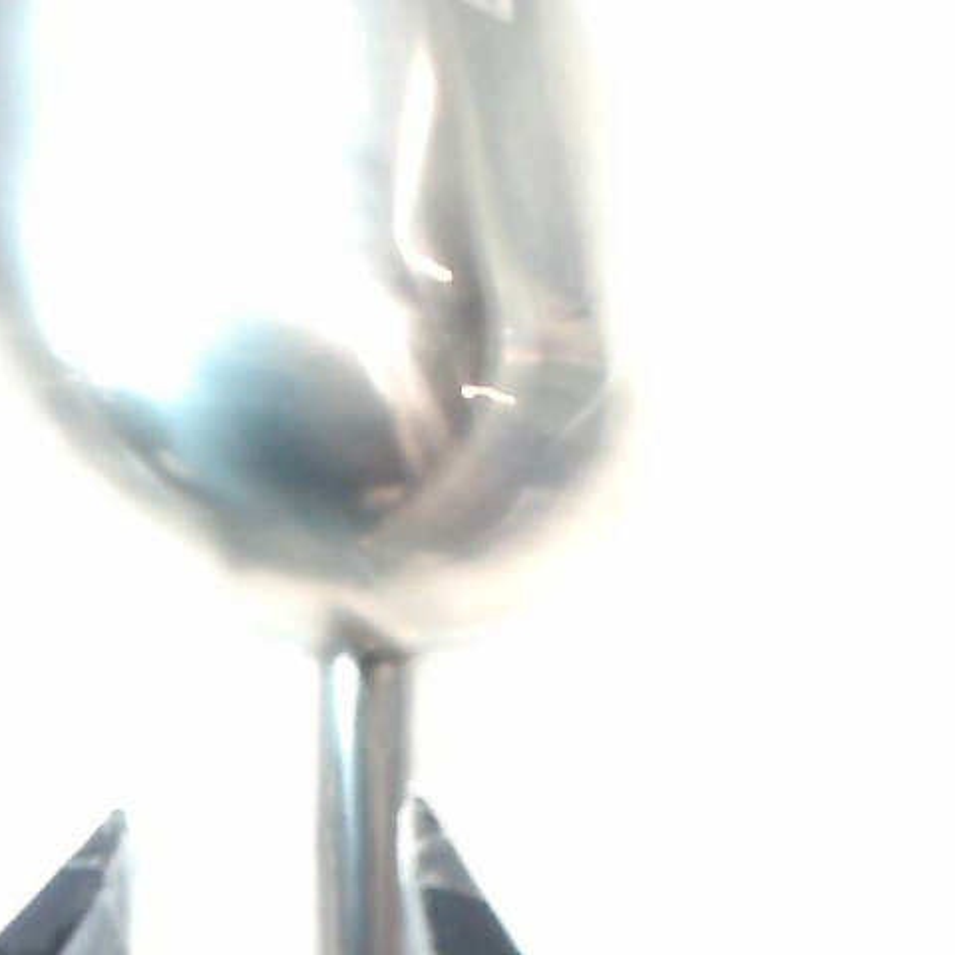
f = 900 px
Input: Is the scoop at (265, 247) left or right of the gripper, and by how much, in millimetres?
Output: Left 12 millimetres
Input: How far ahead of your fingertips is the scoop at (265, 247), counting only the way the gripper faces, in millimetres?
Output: 132 millimetres
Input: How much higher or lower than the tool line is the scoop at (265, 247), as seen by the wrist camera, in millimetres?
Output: Up 28 millimetres
